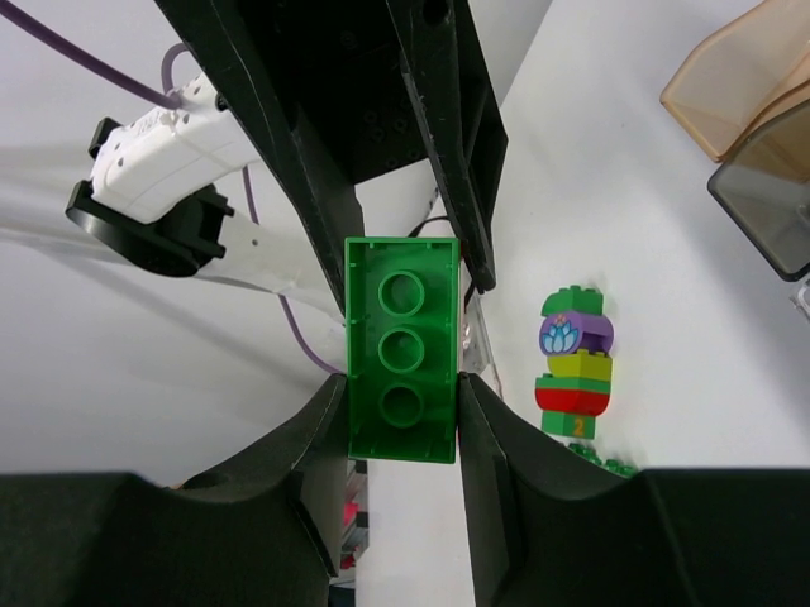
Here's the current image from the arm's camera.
When the long green lego at 403,304 is pulled away from the green brick at 563,424, which side of the long green lego at 403,304 goes first, right or left? left
If the picture were flipped upside down, would the green brick at 563,424 be below the long green lego at 403,304? no
If I'm facing the camera, should I look to my right or left of the green brick at 563,424 to find the long green lego at 403,304? right
Assuming they are the same real size, which would fill more of this camera's frame, the long green lego at 403,304 or the green brick at 563,424? the long green lego
